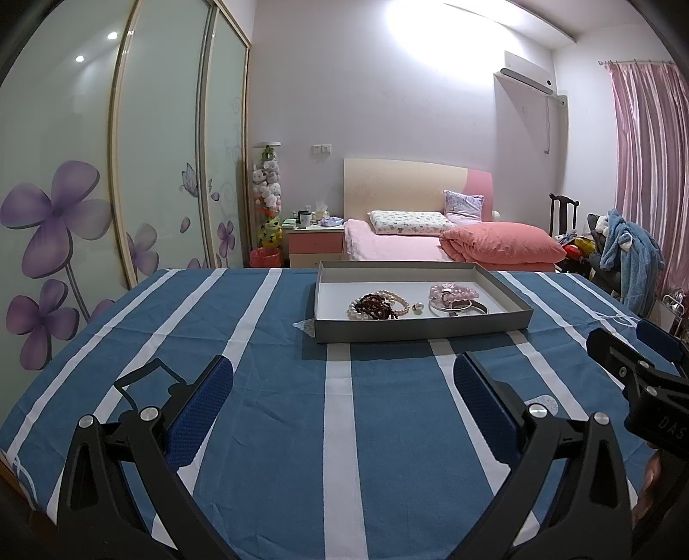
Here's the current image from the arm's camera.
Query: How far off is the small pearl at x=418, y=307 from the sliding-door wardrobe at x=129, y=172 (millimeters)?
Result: 1104 mm.
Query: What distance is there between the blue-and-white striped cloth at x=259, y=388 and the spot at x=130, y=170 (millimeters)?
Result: 1041 mm.
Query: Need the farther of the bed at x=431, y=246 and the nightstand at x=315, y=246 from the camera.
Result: The nightstand.
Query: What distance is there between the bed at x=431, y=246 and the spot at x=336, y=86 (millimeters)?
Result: 1623 mm.
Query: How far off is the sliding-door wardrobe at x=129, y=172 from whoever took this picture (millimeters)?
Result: 722 mm.
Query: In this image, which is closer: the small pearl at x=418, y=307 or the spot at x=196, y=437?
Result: The spot at x=196, y=437.
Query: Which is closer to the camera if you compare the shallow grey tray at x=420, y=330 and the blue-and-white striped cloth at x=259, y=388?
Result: The blue-and-white striped cloth.
